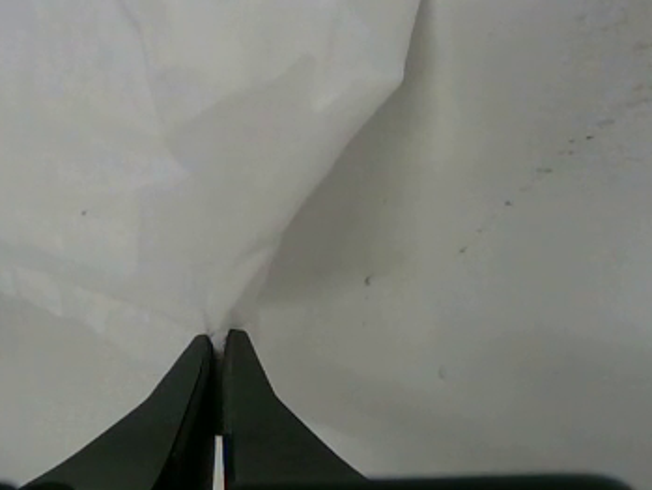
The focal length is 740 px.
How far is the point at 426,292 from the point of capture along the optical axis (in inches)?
7.94

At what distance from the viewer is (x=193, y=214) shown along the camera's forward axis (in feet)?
0.837

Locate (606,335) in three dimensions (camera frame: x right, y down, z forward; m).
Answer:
(0.064, 0.021, 0.175)

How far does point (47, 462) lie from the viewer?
1.000ft

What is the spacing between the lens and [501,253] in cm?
19.0

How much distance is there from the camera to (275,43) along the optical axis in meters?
0.233

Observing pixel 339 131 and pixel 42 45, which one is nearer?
pixel 339 131

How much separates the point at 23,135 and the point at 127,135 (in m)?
0.074

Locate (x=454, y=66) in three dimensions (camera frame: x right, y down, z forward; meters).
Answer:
(0.033, -0.047, 0.198)

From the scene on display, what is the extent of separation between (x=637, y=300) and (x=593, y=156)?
0.034 m

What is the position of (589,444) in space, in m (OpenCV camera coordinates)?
(0.061, 0.046, 0.176)

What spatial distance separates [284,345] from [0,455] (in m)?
0.183

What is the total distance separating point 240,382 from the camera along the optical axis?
4.43 inches

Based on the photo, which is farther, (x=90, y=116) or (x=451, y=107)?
(x=90, y=116)

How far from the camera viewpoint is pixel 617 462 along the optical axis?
0.567 ft

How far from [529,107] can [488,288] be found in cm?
4.6

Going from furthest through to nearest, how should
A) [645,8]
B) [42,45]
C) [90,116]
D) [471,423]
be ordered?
1. [42,45]
2. [90,116]
3. [471,423]
4. [645,8]

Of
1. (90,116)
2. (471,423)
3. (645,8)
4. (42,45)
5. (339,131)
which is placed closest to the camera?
(645,8)

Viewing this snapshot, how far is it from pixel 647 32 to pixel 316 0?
95mm

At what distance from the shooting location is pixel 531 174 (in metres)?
0.186

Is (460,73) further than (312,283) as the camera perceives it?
No

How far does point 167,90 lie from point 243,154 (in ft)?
0.150

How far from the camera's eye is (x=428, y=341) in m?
0.201
